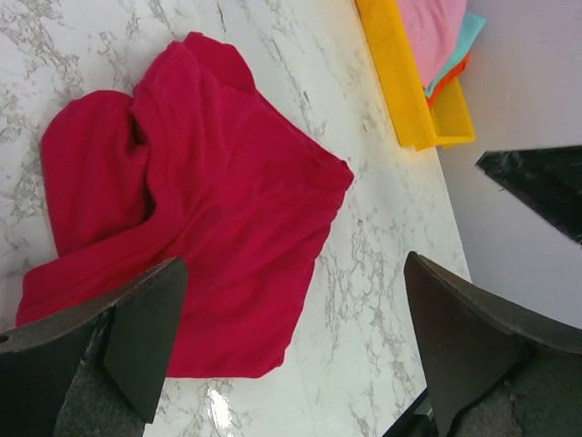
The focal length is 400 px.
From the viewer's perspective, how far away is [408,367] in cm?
49.2

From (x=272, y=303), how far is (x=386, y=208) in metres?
0.284

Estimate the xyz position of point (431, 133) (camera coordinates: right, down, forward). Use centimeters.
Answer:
(20.8, -12.6, 58.2)

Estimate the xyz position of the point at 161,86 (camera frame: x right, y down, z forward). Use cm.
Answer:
(-8.3, -8.5, 25.5)

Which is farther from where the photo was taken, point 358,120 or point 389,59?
point 389,59

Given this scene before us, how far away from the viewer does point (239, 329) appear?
0.291 metres

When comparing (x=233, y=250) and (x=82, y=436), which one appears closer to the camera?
(x=82, y=436)

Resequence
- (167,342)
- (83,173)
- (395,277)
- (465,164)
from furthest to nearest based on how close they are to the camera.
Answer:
(465,164), (395,277), (83,173), (167,342)

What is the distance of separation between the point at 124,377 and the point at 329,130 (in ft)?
1.373

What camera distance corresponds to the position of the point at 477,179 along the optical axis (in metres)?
0.784

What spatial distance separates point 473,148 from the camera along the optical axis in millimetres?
785

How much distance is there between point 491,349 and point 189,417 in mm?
235

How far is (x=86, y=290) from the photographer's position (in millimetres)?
207

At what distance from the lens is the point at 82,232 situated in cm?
22.4

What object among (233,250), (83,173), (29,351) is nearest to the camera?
(29,351)

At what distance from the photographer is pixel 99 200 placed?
0.230m

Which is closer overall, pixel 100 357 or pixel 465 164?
pixel 100 357

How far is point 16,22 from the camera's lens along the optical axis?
0.781 feet

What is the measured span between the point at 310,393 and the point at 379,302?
0.161m

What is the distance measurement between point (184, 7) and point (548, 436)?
0.381 metres

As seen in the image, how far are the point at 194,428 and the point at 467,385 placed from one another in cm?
22.3

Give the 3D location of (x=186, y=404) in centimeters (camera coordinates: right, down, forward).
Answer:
(-6.9, 12.2, 26.2)

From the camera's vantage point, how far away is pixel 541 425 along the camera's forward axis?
0.066 m
